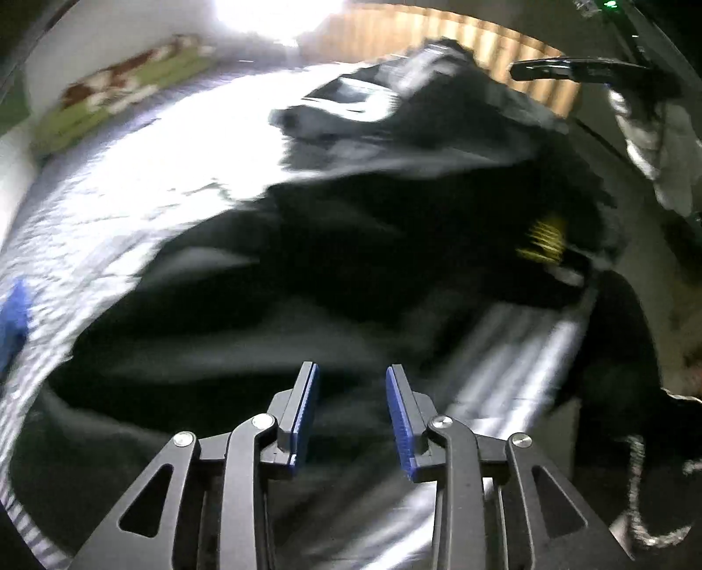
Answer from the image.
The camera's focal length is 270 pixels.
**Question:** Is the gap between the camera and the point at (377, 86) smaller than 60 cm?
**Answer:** Yep

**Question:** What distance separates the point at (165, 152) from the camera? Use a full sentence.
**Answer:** The depth of the point at (165, 152) is 34.6 cm.

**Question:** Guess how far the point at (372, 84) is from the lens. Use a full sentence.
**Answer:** From the viewpoint of this photo, the point at (372, 84) is 33.2 cm away.

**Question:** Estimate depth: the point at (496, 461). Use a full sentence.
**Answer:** In this image, the depth of the point at (496, 461) is roughly 6.2 cm.

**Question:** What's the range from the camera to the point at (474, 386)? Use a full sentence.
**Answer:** From the lens, the point at (474, 386) is about 18.3 cm away.

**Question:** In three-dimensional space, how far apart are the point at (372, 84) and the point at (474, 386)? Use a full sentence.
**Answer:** A string stretched from the point at (372, 84) to the point at (474, 386) would measure 43.3 cm.

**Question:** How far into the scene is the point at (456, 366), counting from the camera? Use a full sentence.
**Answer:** The z-distance from the camera to the point at (456, 366) is 19.3 cm.

